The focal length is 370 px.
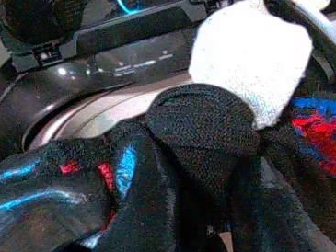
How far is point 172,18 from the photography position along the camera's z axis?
0.65 metres

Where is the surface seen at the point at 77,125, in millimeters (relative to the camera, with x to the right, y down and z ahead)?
(-180, -1, 745)

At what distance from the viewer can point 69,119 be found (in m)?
0.73

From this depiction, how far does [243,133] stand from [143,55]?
2.014ft

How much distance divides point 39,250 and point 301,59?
0.311 ft

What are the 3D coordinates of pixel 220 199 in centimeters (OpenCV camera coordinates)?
(1.3, 1.8, 9.1)

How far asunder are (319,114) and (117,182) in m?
0.06

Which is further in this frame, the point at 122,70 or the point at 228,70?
the point at 122,70

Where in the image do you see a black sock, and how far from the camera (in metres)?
(250, 151), 0.089 metres

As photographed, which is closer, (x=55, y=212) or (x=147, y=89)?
(x=55, y=212)

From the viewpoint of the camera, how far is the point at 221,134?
0.285 ft

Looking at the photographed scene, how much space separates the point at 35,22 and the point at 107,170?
61.8 centimetres

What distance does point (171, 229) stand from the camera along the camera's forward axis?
0.07m

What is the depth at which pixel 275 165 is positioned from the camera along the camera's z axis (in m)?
0.10

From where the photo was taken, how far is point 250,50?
0.10 meters

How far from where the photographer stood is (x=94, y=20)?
66.2cm

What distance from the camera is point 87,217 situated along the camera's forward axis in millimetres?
100

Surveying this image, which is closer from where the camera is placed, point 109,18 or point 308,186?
point 308,186
